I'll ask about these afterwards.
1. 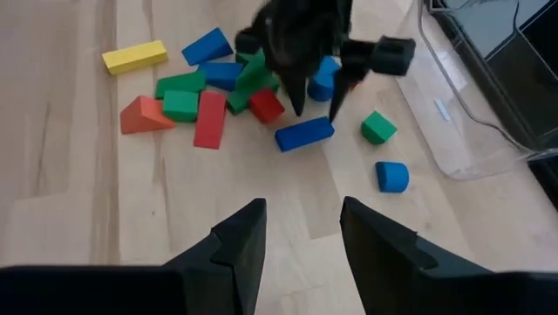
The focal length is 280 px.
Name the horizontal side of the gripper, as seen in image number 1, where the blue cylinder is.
right
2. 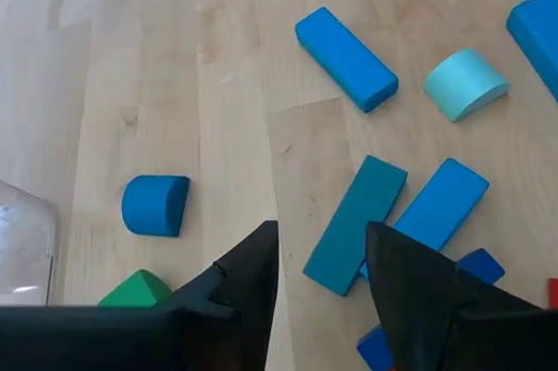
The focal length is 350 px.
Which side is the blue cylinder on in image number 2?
left
